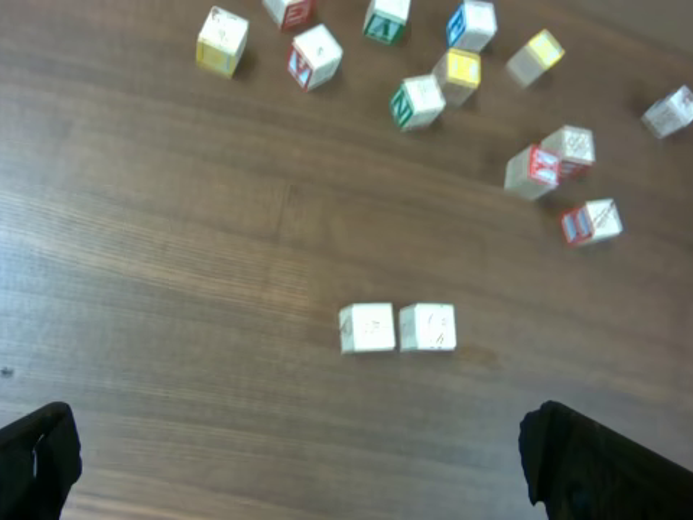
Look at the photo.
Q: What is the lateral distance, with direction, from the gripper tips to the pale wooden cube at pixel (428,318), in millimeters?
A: It's 84 millimeters right.
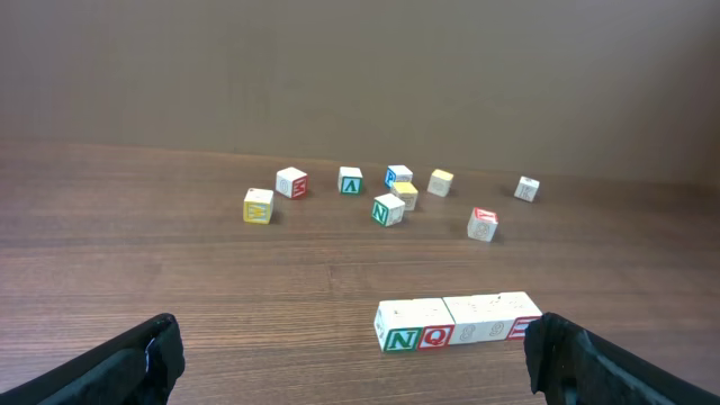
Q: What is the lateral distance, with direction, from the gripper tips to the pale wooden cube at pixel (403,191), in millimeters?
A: It's 57 millimeters right.
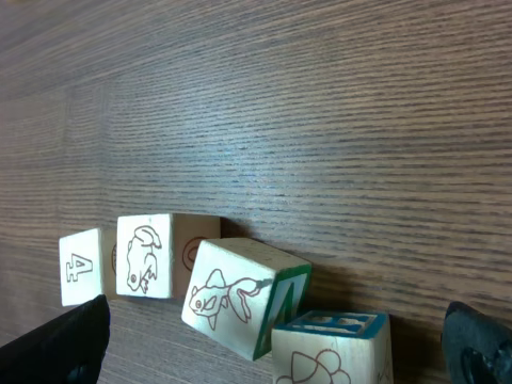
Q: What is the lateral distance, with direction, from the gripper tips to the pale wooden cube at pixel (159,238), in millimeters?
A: It's 42 millimeters left.
